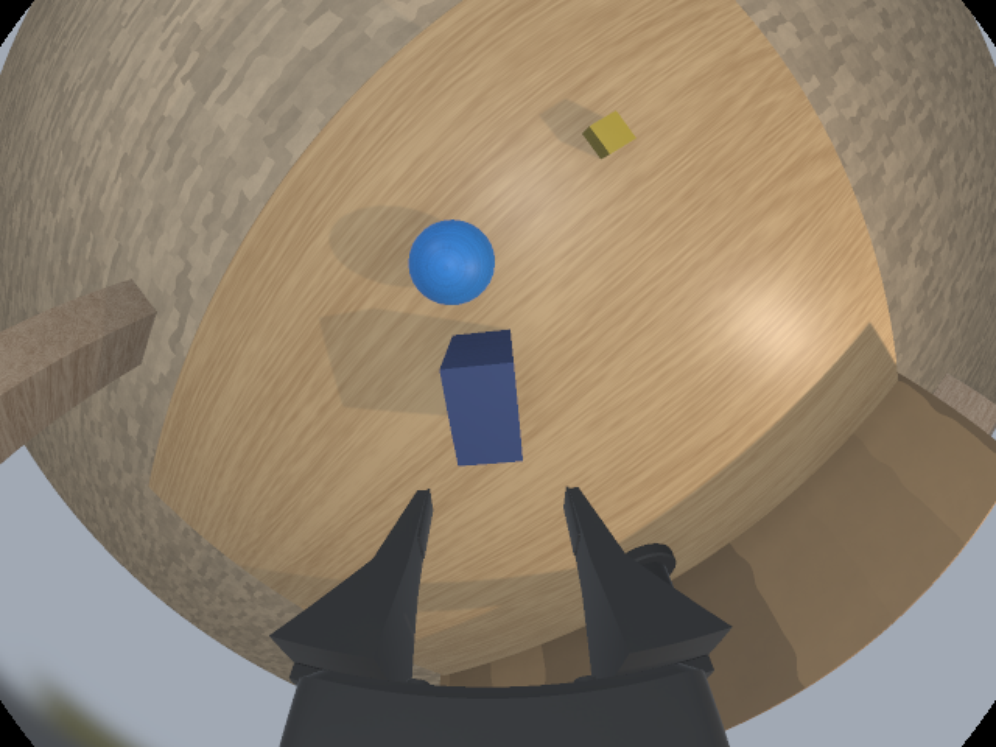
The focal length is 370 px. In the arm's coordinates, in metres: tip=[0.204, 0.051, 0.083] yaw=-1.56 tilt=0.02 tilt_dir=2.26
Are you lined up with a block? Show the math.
Block: at (481, 397)
Where the gripper would land: (498, 378)
Error right in the image: about -0.011 m
Error up in the image: about -0.014 m
Image right, in the arm's axes = (cos(yaw), sin(yaw)) = (cos(-1.56), sin(-1.56)) = (0.011, -1.000)
Image up, in the arm's axes = (-sin(yaw), cos(yaw)) = (1.000, 0.011)
Move = error right * image right + error up * image up = -0.011 * (0.011, -1.000) + (-0.014) * (1.000, 0.011) = (-0.014, 0.011) m
Goal = tip + move = (0.204, 0.051) + (-0.014, 0.011) = (0.190, 0.062) m
Distance to move = sqrt((-0.014)^2 + 0.011^2) = 0.018 m
Lined up (within 0.02 m)? 0.018 < 0.02, so yes
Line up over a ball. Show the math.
Ball: at (452, 262)
Where the gripper would land: (498, 378)
Error right in the image: about -0.028 m
Error up in the image: about 0.076 m
Image right, in the arm's axes = (cos(yaw), sin(yaw)) = (cos(-1.56), sin(-1.56)) = (0.011, -1.000)
Image up, in the arm's axes = (-sin(yaw), cos(yaw)) = (1.000, 0.011)
Move = error right * image right + error up * image up = -0.028 * (0.011, -1.000) + 0.076 * (1.000, 0.011) = (0.076, 0.029) m
Goal = tip + move = (0.204, 0.051) + (0.076, 0.029) = (0.280, 0.080) m
Distance to move = sqrt(0.076^2 + 0.029^2) = 0.081 m
Lined up to begin with (within 0.02 m)? 0.081 >= 0.02, so no
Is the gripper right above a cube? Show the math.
Cube: at (609, 134)
Where the gripper would land: (498, 378)
Error right in the image: about 0.084 m
Error up in the image: about 0.172 m
Image right, in the arm's axes = (cos(yaw), sin(yaw)) = (cos(-1.56), sin(-1.56)) = (0.011, -1.000)
Image up, in the arm's axes = (-sin(yaw), cos(yaw)) = (1.000, 0.011)
Move = error right * image right + error up * image up = 0.084 * (0.011, -1.000) + 0.172 * (1.000, 0.011) = (0.173, -0.082) m
Goal = tip + move = (0.204, 0.051) + (0.173, -0.082) = (0.377, -0.031) m
Distance to move = sqrt(0.173^2 + (-0.082)^2) = 0.191 m
Lined up (within 0.02 m)? 0.191 >= 0.02, so no
